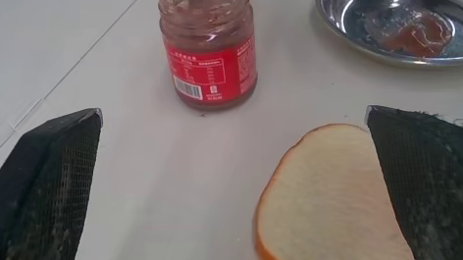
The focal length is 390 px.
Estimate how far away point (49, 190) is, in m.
0.067
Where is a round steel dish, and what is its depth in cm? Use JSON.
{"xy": [411, 10], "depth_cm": 30.0}
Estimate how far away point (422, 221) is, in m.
0.076
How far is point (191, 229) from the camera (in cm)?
19.9
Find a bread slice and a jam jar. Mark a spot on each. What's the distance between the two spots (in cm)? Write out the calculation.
Bread slice: pixel (328, 234), depth ≈ 17.7 cm
Jam jar: pixel (206, 22), depth ≈ 21.0 cm
Difference in the image plane ≈ 11.7 cm
Depth difference = 21.0 − 17.7 = 3.3 cm
Straight-line distance = √(difference in the image plane² + depth difference²) = √(11.7² + 3.3²) = 12.2 cm
